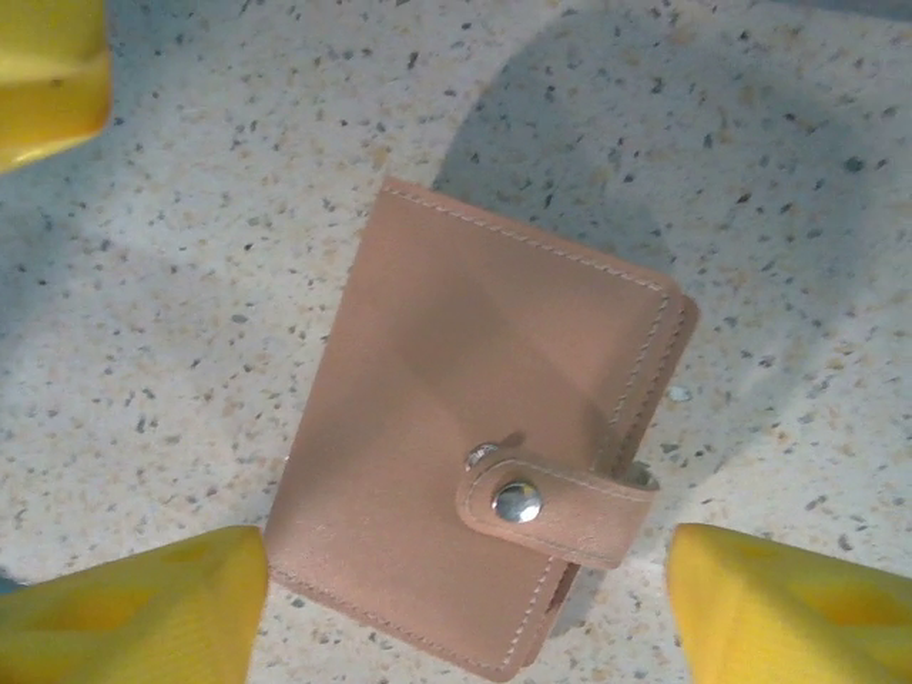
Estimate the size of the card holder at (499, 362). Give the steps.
True span ≈ 10.3 cm
Opposite edges: (410, 642), (553, 236)
Apparent span = √((553 - 410)² + (642 - 236)²) = 430 px
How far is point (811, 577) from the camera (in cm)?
7.0
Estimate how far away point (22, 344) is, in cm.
17.2
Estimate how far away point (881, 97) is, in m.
0.119
